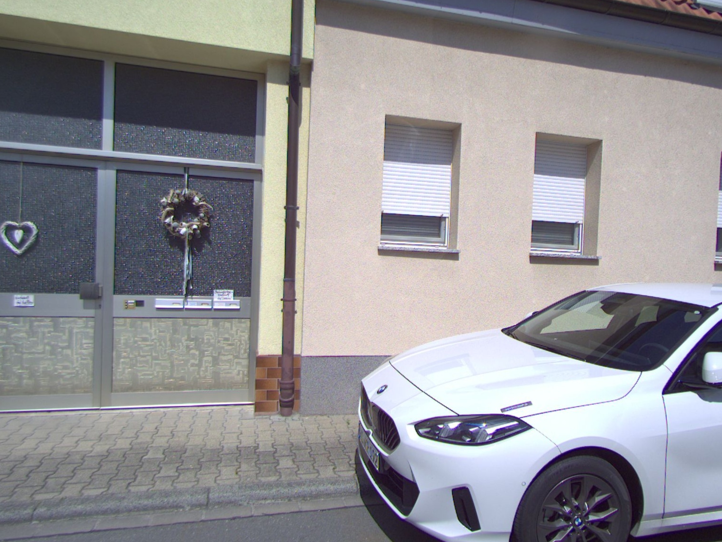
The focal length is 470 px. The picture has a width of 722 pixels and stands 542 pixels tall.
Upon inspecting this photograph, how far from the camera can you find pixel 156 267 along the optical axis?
4533mm

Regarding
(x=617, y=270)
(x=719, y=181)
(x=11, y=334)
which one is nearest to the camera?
(x=11, y=334)

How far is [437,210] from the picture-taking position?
5115 millimetres

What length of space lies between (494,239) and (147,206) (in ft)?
11.6

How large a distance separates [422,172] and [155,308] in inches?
120

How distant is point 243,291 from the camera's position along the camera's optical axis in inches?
187

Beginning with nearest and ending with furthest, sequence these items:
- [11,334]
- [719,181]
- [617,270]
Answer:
1. [11,334]
2. [617,270]
3. [719,181]

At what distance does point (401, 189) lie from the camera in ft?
16.4

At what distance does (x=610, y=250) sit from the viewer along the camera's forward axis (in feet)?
17.5

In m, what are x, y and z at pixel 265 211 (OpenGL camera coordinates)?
(-0.93, 0.55, -4.53)

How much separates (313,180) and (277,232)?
60 centimetres

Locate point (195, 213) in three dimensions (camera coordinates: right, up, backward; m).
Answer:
(-1.61, 0.54, -4.56)

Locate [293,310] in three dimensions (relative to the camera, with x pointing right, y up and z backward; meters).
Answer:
(-0.67, -0.37, -4.60)

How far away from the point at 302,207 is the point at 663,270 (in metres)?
4.33

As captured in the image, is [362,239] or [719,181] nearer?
[362,239]

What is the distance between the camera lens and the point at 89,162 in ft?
14.4

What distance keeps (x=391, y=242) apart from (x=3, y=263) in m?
4.10

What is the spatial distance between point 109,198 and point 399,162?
2899mm

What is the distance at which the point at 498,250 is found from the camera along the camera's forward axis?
4.99 m

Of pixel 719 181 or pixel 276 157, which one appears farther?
pixel 719 181

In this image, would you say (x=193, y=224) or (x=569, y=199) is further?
(x=569, y=199)

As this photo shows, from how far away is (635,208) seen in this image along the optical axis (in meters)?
5.42

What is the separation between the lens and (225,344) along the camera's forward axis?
473cm
